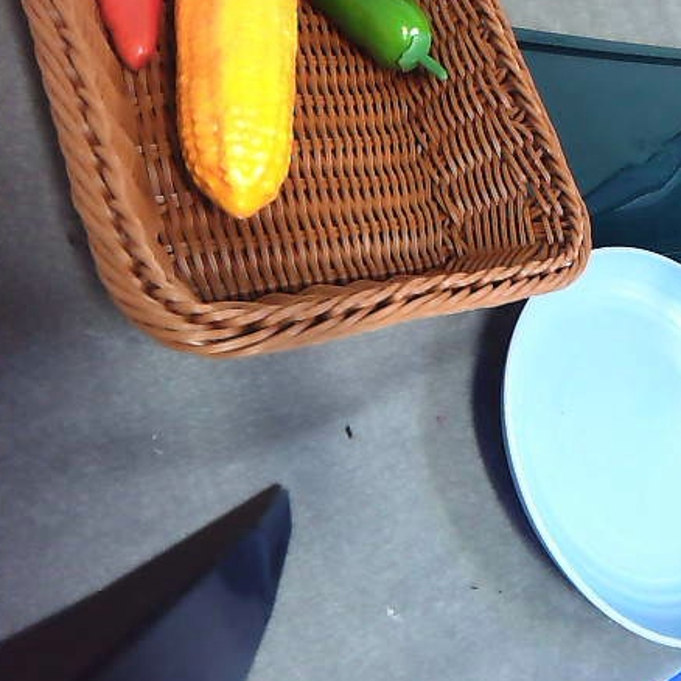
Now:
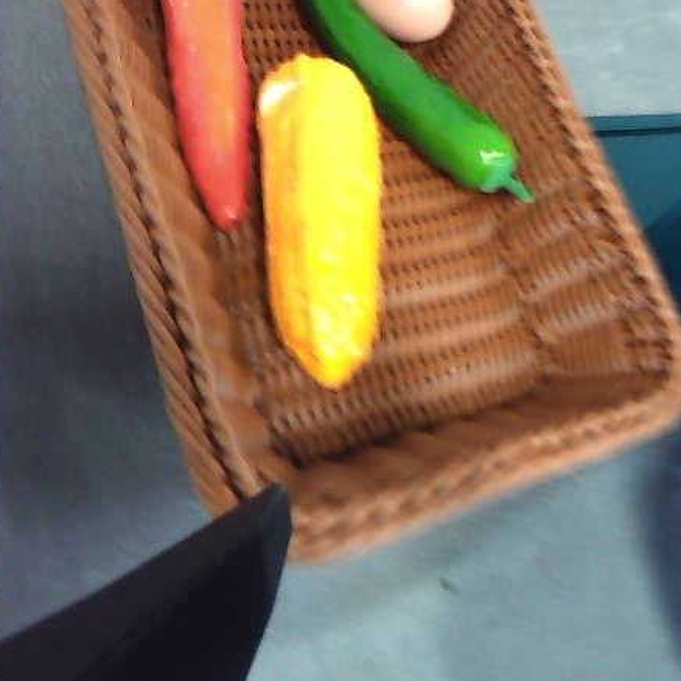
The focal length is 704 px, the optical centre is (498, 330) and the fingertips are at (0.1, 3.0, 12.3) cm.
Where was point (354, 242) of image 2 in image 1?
[269, 77]
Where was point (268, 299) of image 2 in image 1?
[178, 131]
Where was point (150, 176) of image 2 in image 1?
out of view
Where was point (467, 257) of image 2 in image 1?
[383, 135]
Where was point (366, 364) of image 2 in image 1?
[276, 217]
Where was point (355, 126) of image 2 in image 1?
out of view
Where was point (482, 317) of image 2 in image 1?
[396, 193]
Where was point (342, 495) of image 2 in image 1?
[252, 306]
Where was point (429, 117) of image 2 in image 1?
out of view
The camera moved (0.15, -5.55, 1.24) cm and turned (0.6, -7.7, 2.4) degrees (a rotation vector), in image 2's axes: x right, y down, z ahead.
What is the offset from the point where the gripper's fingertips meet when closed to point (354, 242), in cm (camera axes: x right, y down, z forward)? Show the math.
In image 1: (269, 77)
Lens distortion: small
Corrected for the turn = (269, 77) rotated by (-0.6, 7.7, -2.4) degrees = (361, 101)
Parallax in y = 101 - 242 = -141 px
Pixels from centre = 101 - 330 = -229 px
Depth = (focal length * move down - pixels from centre * move ahead) / parallax = (704 * (-5.55) - (-229) * 1.24) / (-141) = (-3907.2 - (-283.96)) / (-141) = -3623.24 / (-141) = 25.7 cm
Right of the camera = (x - centre x) * depth / focal length = (354 - 498) * 25.7 / 704 = -5.3 cm
Down from the camera = (y - centre y) * depth / focal length = (242 - 330) * 25.7 / 704 = -3.2 cm
From the fingertips = (right, down, depth) - fingertips = (-5.3, -3.2, 25.7) - (0.1, 3.0, 12.3) = (-5.4, -6.2, 13.4) cm
Between the fingers? no
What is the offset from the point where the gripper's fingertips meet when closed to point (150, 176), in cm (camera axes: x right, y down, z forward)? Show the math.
In image 1: out of view, so can't triangulate
Depth by eye ~ 23.4 cm
Right of the camera = (x - centre x) * depth / focal length = (150 - 498) * 23.4 / 704 = -11.6 cm
Down from the camera = (y - centre y) * depth / focal length = (176 - 330) * 23.4 / 704 = -5.1 cm
From the fingertips = (right, down, depth) - fingertips = (-11.6, -5.1, 23.4) - (0.1, 3.0, 12.3) = (-11.7, -8.1, 11.1) cm
Between the fingers? no
